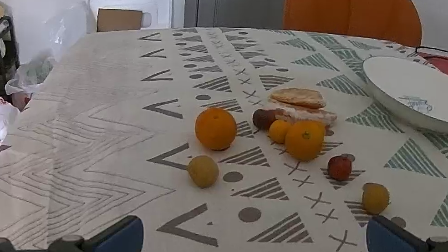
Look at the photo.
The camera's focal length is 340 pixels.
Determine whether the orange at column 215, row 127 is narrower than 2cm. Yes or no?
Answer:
no
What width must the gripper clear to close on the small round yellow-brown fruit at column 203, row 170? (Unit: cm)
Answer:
Probably around 2.8cm.
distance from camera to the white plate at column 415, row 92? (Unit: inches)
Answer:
Roughly 19.8in.
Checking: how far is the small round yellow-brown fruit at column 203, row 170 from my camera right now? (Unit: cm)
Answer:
Approximately 28.5cm.
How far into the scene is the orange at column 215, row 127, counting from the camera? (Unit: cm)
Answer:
32.0cm.
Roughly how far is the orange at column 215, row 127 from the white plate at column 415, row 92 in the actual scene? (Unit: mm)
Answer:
approx 352mm
